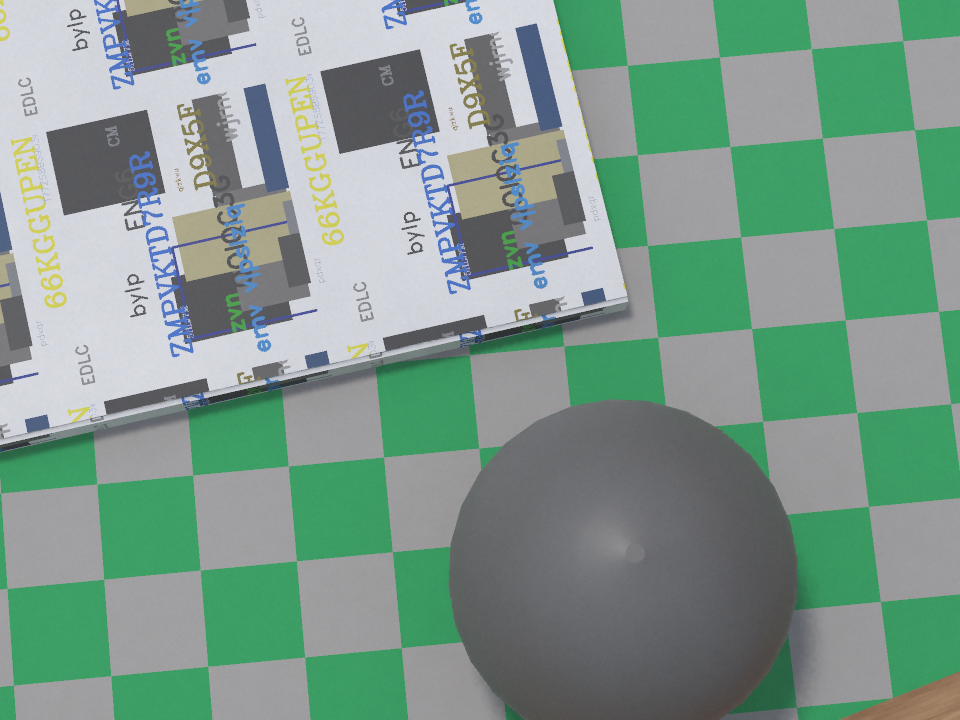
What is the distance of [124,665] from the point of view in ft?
1.817

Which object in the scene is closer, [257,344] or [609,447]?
[609,447]

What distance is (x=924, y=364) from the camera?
568mm

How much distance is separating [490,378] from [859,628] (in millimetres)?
91

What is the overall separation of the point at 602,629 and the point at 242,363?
0.106 m

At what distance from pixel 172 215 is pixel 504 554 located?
111 millimetres

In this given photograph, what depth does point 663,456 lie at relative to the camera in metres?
0.502

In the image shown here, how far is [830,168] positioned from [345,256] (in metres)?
0.104

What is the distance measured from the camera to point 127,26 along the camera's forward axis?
56.9 cm

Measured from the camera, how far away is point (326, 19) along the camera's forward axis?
57.0 cm

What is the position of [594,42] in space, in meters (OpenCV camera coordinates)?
(0.024, -0.067, 0.580)

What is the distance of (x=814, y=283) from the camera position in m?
0.571

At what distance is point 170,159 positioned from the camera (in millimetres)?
564

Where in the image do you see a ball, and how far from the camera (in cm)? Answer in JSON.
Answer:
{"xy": [622, 567], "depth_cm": 49.2}

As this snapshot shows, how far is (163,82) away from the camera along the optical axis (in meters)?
0.567

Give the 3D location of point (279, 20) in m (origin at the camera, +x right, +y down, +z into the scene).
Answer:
(-0.042, -0.070, 0.570)

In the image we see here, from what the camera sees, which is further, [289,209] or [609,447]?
[289,209]
